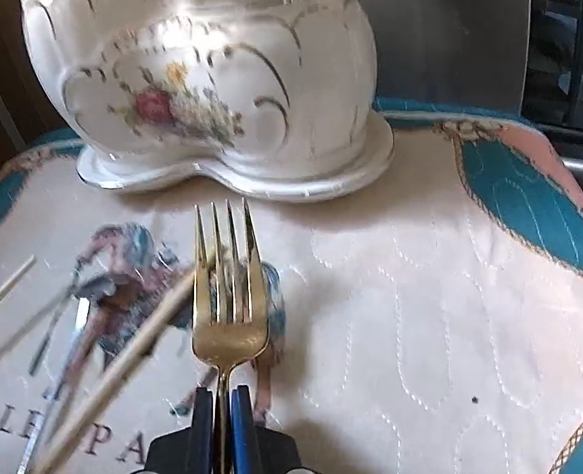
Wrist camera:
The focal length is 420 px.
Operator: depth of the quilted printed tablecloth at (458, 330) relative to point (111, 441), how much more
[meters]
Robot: 0.021m.
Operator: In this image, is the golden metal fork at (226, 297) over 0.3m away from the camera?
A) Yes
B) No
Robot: B
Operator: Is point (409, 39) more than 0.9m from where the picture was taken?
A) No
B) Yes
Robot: A
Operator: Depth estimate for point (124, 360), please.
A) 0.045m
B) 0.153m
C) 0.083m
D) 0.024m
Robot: B
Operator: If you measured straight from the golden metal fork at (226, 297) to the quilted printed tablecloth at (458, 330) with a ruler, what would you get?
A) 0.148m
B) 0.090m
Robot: B
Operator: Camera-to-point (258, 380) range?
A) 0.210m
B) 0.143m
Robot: B
